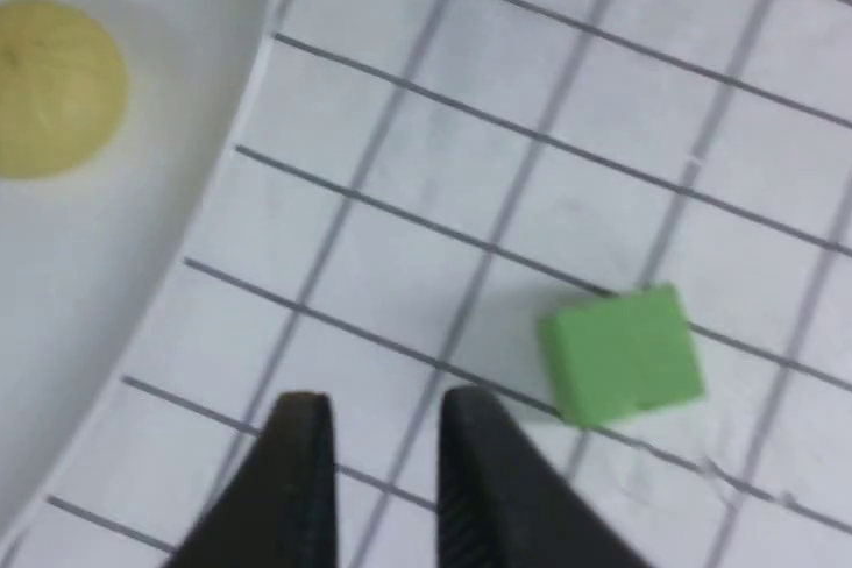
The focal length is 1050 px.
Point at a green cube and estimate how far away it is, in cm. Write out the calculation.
Position in the image: (617, 341)
Edge pixels: (604, 299), (635, 414)
Size in pixels = √((635 − 604)² + (414 − 299)²) = 119 px
Physical size ≈ 3.2 cm
Distance = focal length × physical size / size in pixels = 1050 × 3.2 / 119 = 28.2 cm
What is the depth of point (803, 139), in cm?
33.6
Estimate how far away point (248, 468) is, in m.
0.10
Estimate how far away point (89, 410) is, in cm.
30.5
